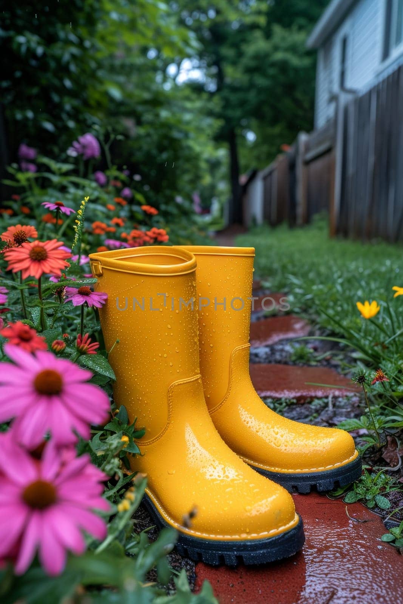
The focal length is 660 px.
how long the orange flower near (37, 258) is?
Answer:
Maybe 0.070 m.
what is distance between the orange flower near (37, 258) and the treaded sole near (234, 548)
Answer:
0.382 m
